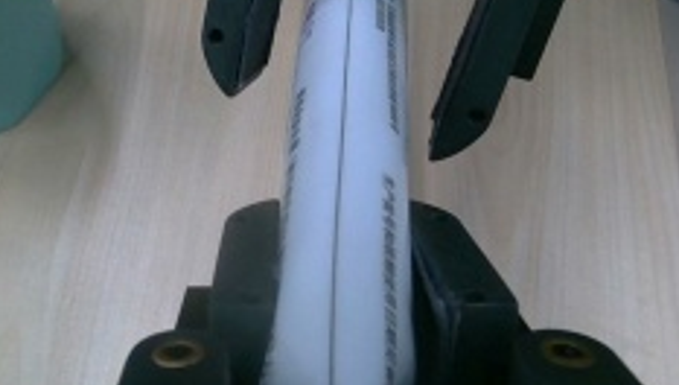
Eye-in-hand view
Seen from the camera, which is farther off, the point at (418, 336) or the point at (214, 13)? the point at (214, 13)
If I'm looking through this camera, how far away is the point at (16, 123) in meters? around 0.233 metres
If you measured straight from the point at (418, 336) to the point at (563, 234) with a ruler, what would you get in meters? around 0.177 metres
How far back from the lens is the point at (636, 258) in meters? around 0.243 metres
